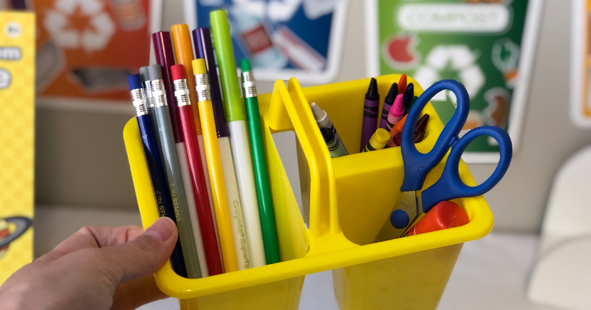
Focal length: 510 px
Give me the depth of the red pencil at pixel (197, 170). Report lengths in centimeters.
27.1

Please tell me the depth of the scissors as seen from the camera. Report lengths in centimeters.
24.2

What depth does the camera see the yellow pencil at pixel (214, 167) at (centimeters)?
27.1

